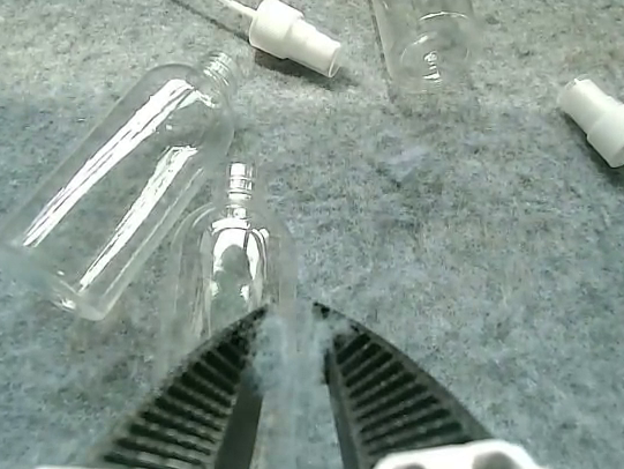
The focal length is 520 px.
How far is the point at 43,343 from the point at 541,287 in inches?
7.14

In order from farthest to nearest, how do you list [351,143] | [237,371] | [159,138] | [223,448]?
[351,143] > [159,138] > [237,371] > [223,448]

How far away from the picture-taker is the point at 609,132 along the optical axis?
0.224 metres

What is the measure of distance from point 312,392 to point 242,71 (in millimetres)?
150

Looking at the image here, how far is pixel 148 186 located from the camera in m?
0.175

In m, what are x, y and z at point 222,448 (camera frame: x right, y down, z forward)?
(-0.015, 0.036, 0.086)

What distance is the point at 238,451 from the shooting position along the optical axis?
9.5 cm

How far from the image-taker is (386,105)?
9.47 inches

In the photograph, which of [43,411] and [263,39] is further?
[263,39]

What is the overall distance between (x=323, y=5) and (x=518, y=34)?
0.102 meters

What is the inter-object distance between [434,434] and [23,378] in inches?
5.54

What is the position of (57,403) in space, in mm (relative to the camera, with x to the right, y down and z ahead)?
(-81, 54, 165)

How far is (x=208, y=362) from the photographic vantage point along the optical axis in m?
0.110

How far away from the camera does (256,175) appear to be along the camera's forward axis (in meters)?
0.215

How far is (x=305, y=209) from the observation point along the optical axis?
0.209m

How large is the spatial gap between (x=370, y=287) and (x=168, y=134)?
3.58 inches

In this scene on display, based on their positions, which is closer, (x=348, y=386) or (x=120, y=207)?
(x=348, y=386)

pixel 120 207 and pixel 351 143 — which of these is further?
pixel 351 143

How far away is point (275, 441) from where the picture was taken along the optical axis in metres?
0.165

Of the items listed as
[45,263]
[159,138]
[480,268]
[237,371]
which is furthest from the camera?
[480,268]

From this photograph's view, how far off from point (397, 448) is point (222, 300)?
108mm

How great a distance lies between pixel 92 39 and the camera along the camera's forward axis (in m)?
0.244

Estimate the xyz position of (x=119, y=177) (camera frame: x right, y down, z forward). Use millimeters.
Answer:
(-62, -18, 168)
